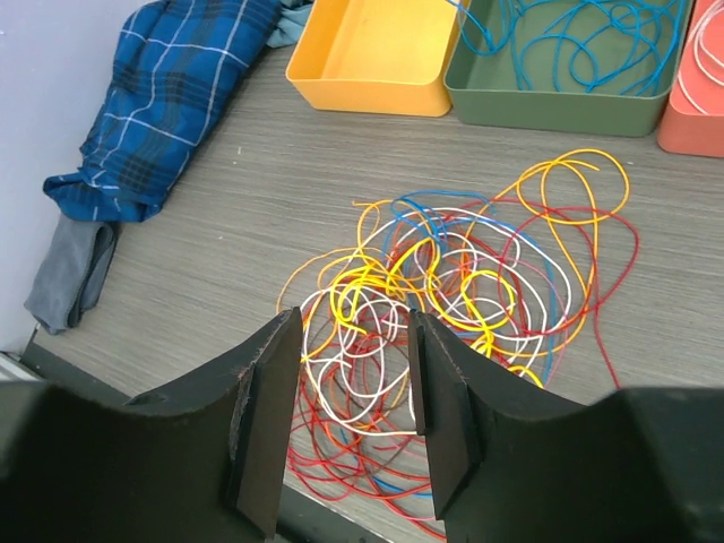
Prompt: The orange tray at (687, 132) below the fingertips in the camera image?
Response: No.

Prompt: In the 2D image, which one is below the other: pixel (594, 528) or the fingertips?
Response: In the 2D image, pixel (594, 528) is below the fingertips.

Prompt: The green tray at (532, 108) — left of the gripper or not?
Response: No

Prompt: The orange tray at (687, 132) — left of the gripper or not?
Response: No

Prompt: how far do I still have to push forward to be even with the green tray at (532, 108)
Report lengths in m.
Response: Approximately 0.275 m.

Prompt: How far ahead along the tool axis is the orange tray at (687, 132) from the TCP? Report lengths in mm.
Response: 215 mm more.

